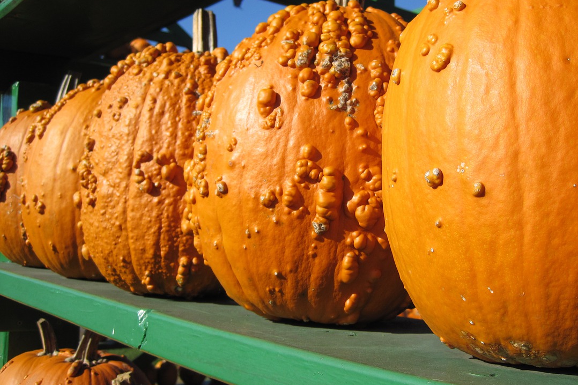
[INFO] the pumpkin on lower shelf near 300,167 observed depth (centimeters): 73
